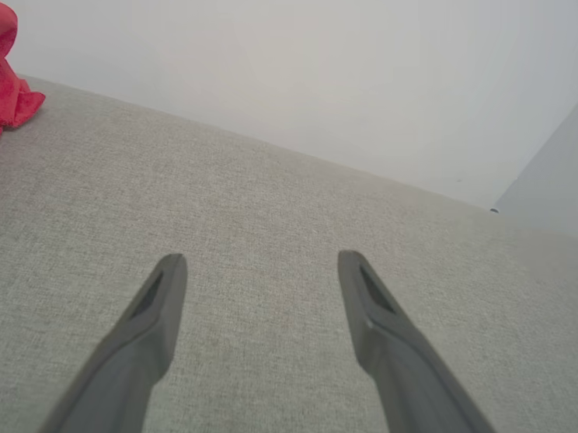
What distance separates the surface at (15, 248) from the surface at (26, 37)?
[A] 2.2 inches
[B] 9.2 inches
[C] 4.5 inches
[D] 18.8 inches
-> D
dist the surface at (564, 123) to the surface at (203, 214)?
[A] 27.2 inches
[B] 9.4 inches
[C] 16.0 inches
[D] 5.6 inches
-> A
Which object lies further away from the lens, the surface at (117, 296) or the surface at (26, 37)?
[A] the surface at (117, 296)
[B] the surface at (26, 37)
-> B
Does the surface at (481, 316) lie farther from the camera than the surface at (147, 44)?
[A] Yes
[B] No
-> B
